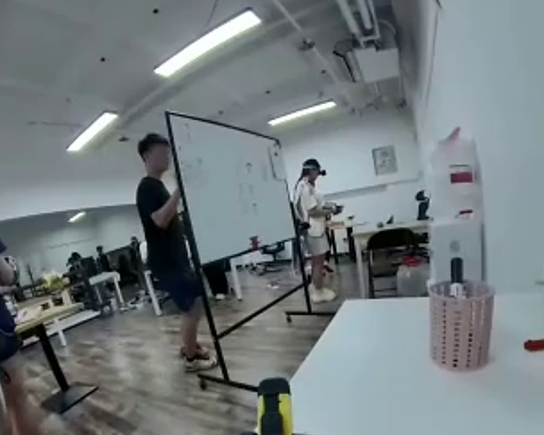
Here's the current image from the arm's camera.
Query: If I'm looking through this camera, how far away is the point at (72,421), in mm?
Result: 1248 millimeters
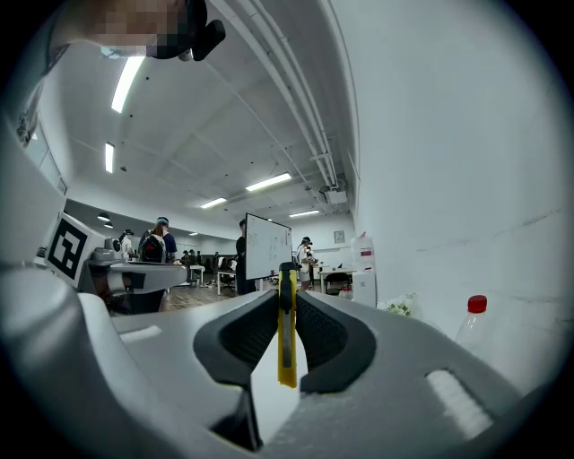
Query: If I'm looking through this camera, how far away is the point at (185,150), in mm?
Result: 2606 millimeters
